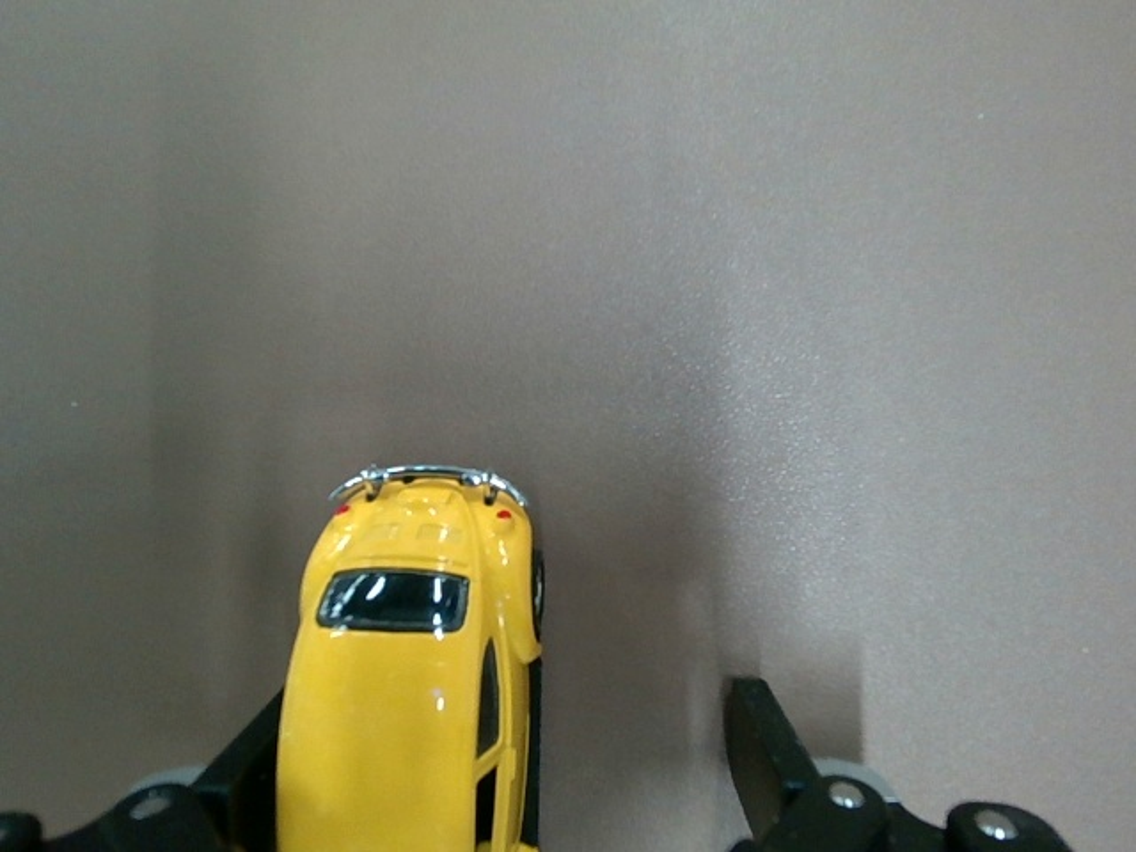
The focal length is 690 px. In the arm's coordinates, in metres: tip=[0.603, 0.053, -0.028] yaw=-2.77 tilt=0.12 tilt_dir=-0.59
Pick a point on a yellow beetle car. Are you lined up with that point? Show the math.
Yellow beetle car: at (419, 700)
Spot straight below the gripper: (530, 693)
Gap right in the image: about -0.009 m
Gap up in the image: about 0.022 m
Image right, in the arm's axes = (cos(yaw), sin(yaw)) = (cos(-2.77), sin(-2.77)) = (-0.932, -0.363)
Image up, in the arm's axes = (-sin(yaw), cos(yaw)) = (0.363, -0.932)
Move = gap right * image right + gap up * image up = -0.009 * (-0.932, -0.363) + 0.022 * (0.363, -0.932) = (0.016, -0.017) m
Target = tip + move = (0.603, 0.053) + (0.016, -0.017) = (0.619, 0.036) m
Length of the move = sqrt(0.016^2 + (-0.017)^2) = 0.023 m
Lined up (within 0.02 m)? 0.023 >= 0.02, so no
